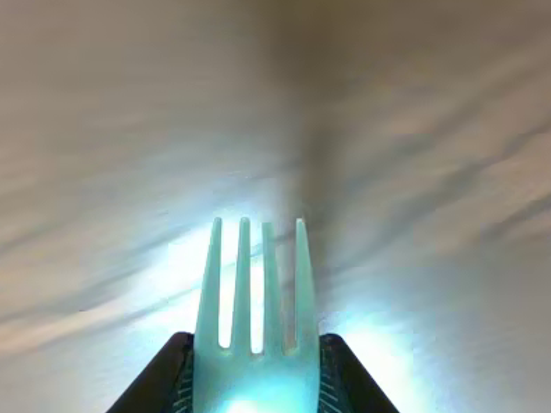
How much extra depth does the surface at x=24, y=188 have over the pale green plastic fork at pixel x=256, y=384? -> Roughly 0.092 meters farther from the camera.
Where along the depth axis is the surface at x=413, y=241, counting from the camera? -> It's roughly 0.176 meters from the lens.
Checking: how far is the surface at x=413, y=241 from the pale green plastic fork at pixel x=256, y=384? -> They're about 0.107 meters apart.
